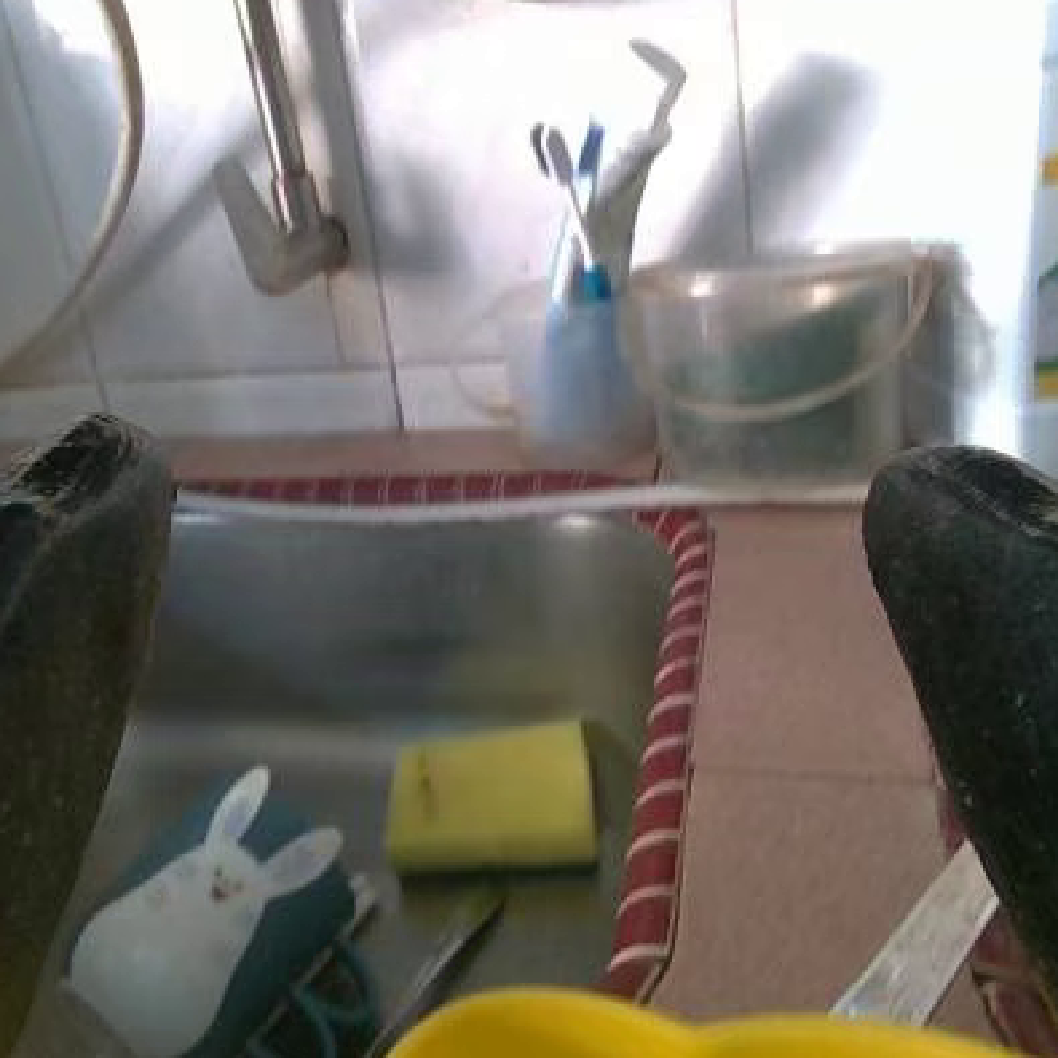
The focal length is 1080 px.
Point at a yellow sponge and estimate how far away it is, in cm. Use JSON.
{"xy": [502, 799], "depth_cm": 48.6}
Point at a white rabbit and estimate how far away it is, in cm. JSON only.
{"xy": [156, 954], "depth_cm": 38.7}
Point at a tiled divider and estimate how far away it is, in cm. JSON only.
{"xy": [644, 936], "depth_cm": 25.0}
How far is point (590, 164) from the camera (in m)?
0.436
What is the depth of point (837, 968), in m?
0.230
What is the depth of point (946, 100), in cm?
40.1
